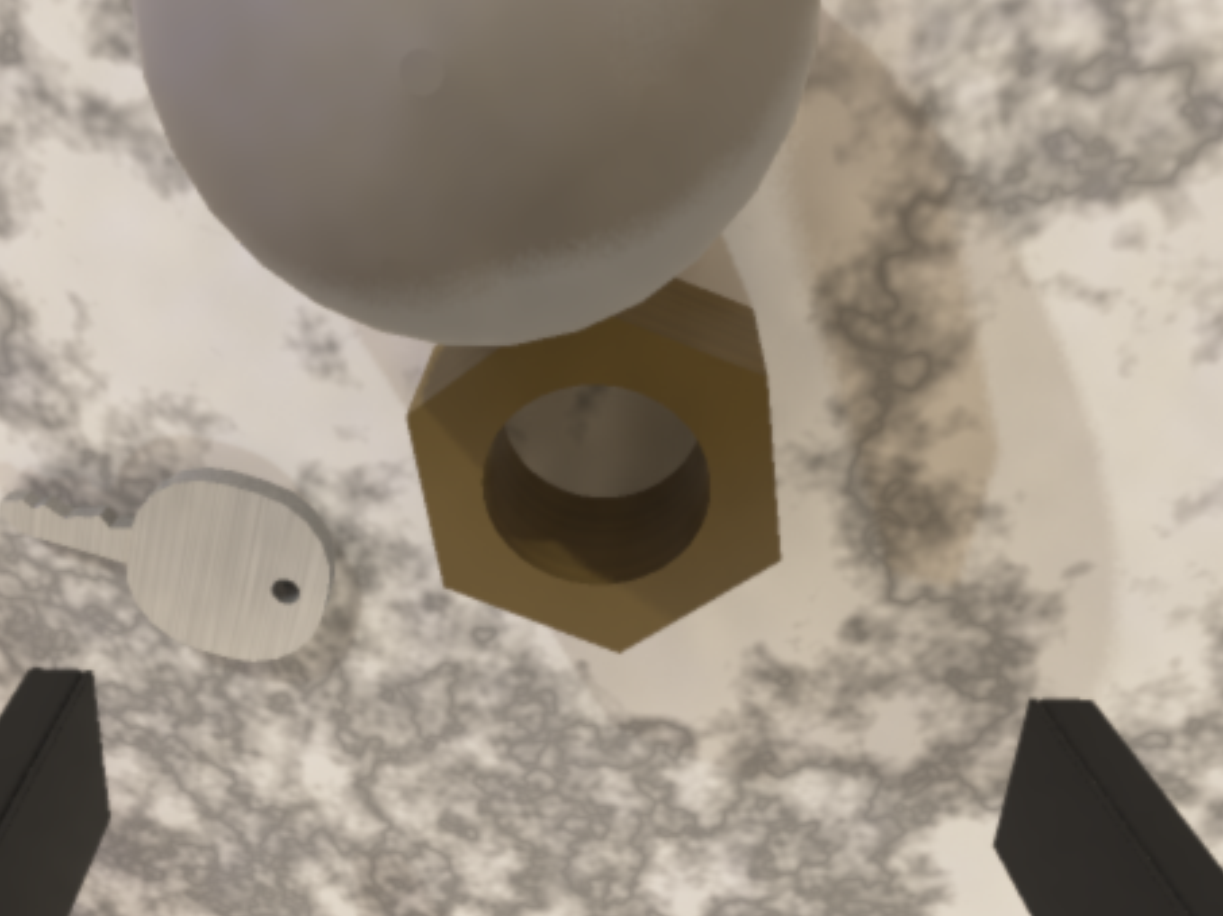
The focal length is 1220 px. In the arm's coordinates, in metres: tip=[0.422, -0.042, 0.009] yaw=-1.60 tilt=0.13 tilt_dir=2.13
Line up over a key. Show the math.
Key: pixel (206, 557)
Spot straight below the gripper: (568, 632)
Offset right in the image ≈ -0.049 m
Offset up in the image ≈ 0.010 m
Image right, in the arm's axes = (cos(yaw), sin(yaw)) = (cos(-1.60), sin(-1.60)) = (-0.029, -1.000)
Image up, in the arm's axes = (-sin(yaw), cos(yaw)) = (1.000, -0.029)
Move = offset right × image right + offset up × image up = -0.049 × (-0.029, -1.000) + 0.010 × (1.000, -0.029) = (0.011, 0.049) m
New position = tip + move = (0.422, -0.042) + (0.011, 0.049) = (0.433, 0.007) m
Length of the move = √(0.011² + 0.049²) = 0.050 m
Lined up already (within 0.02 m)? 0.050 ≥ 0.02, so no
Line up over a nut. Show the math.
Nut: pixel (603, 541)
Spot straight below the gripper: (568, 632)
Offset right in the image ≈ 0.003 m
Offset up in the image ≈ 0.022 m
Image right, in the arm's axes = (cos(yaw), sin(yaw)) = (cos(-1.60), sin(-1.60)) = (-0.029, -1.000)
Image up, in the arm's axes = (-sin(yaw), cos(yaw)) = (1.000, -0.029)
Move = offset right × image right + offset up × image up = 0.003 × (-0.029, -1.000) + 0.022 × (1.000, -0.029) = (0.022, -0.004) m
New position = tip + move = (0.422, -0.042) + (0.022, -0.004) = (0.444, -0.046) m
Length of the move = √(0.022² + (-0.004)²) = 0.022 m
Lined up already (within 0.02 m)? 0.022 ≥ 0.02, so no
